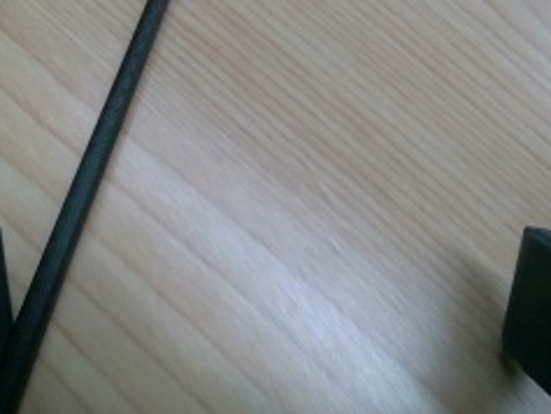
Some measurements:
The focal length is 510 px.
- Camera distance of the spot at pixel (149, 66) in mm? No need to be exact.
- 114 millimeters
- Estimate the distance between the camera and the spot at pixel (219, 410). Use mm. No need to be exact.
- 89 millimeters
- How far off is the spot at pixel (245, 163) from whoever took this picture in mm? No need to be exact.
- 108 millimeters
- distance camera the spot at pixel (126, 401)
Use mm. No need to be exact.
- 87 millimeters
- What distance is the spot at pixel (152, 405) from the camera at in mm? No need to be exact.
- 87 millimeters
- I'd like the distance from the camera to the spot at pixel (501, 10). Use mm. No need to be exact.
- 133 millimeters
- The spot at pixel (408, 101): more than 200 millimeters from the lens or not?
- no
